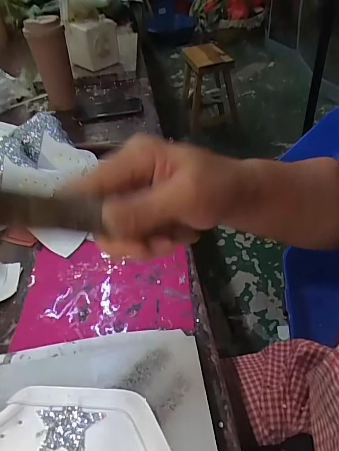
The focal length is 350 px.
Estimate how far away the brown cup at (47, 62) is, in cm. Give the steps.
Edges: (41, 16), (60, 111)
Physical size ≈ 25.3 cm
Size in pixels = √((60 - 41)² + (111 - 16)²) = 97 px
Distance = focal length · physical size / size in pixels = 350 · 25.3 / 97 = 91.3 cm
